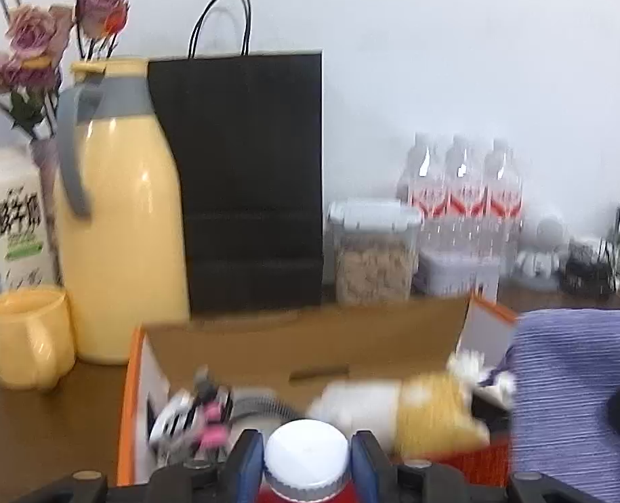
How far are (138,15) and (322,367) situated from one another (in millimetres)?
555

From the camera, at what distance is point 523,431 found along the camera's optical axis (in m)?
0.176

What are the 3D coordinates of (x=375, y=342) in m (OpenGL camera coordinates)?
(0.064, -0.087, -0.483)

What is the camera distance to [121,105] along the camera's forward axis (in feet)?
1.539

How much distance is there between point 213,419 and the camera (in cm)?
29.4

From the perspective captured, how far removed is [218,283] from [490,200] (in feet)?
1.361

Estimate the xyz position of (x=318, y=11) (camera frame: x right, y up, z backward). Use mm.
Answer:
(13, 352, -681)

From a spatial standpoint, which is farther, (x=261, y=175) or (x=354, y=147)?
(x=354, y=147)

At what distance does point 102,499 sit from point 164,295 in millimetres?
447

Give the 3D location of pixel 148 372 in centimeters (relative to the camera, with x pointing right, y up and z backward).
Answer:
(-12.8, -9.3, -37.9)

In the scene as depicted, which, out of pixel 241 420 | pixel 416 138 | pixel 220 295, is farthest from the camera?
pixel 416 138

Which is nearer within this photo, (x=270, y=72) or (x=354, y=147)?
(x=270, y=72)

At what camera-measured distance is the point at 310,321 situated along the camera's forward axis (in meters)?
0.459

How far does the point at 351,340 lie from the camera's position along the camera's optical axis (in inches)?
18.71

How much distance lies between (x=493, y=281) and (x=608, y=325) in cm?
52.3

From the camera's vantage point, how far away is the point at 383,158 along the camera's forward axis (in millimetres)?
745

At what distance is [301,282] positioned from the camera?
652mm

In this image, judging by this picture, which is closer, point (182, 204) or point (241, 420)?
point (241, 420)

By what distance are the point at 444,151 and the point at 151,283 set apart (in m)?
0.473

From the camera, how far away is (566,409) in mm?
170

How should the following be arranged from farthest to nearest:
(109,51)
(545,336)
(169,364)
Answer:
(109,51) > (169,364) > (545,336)

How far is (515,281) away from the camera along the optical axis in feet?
2.561

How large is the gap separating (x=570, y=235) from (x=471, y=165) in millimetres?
243
